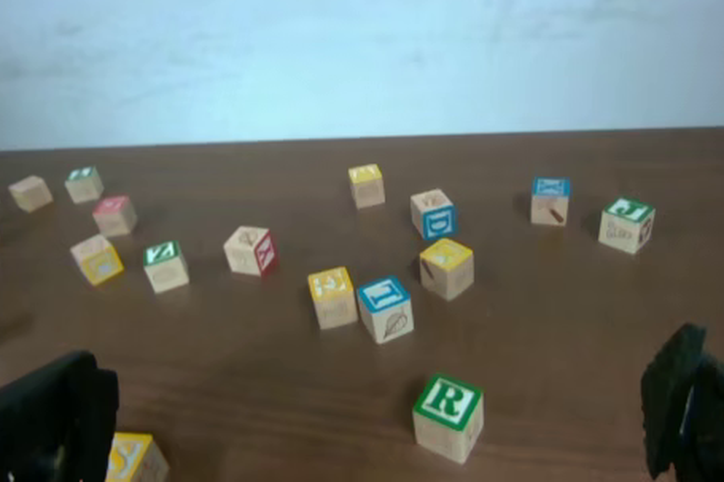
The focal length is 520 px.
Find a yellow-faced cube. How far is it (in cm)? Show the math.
Pixel: (96, 256)
Edges: (87, 239), (107, 279)
Apparent span = sqrt((107 - 87)^2 + (279 - 239)^2) = 45 px
Actual span: about 4.1 cm
Depth = focal length * actual span / apparent span = 520 * 4.1 / 45 = 47.4 cm
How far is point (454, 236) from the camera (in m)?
0.467
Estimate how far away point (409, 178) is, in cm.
56.7
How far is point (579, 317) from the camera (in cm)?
36.3
